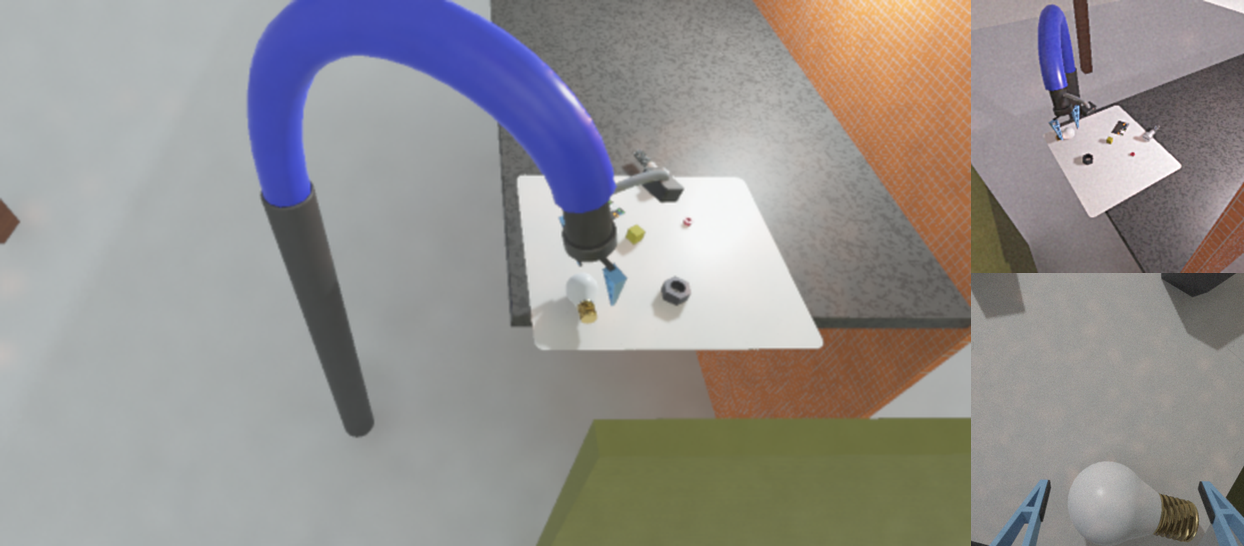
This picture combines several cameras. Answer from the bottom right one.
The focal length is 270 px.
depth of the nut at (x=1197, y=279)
14.1 centimetres

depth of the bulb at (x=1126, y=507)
14.5 centimetres

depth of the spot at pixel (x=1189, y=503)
17.7 centimetres

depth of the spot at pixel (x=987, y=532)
19.2 centimetres

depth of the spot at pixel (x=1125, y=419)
17.9 centimetres

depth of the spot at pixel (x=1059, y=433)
17.7 centimetres

